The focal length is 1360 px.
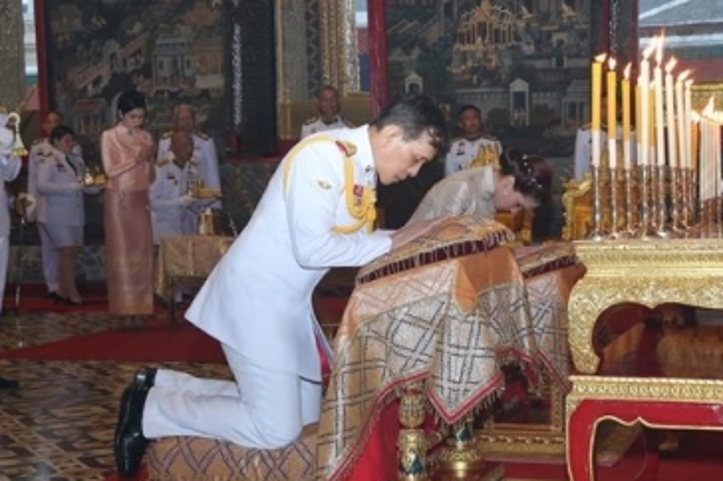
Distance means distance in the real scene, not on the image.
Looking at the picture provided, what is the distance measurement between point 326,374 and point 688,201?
60.0 inches

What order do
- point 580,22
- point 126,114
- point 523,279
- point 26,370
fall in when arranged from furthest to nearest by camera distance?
point 580,22
point 126,114
point 26,370
point 523,279

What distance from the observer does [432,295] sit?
14.9ft

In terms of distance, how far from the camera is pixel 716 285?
406 cm

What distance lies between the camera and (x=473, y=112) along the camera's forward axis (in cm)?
1420

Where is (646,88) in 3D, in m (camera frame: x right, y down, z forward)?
(0.95, -0.51, 4.49)

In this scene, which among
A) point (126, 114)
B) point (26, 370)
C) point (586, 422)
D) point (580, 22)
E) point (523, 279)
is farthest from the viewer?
point (580, 22)

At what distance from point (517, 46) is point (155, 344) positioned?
6039 millimetres

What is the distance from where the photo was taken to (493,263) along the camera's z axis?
15.7 feet

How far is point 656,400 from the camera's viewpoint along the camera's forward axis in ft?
13.7

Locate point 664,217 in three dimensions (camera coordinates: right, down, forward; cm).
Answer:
(103, -8, 457)

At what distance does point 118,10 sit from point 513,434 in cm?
1163

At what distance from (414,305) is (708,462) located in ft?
6.51

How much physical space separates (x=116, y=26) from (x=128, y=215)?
5357 millimetres

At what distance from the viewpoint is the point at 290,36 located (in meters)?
17.1

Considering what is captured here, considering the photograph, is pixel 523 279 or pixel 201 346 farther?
pixel 201 346

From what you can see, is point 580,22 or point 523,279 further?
point 580,22

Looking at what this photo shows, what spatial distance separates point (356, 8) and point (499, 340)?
45.2 ft

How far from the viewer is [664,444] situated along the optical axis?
19.6 feet

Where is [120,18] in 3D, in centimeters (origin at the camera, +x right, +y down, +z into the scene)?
(-294, -270, 1673)

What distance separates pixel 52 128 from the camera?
51.2 feet

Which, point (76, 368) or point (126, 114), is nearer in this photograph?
point (76, 368)

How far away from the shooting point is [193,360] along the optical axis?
32.3ft
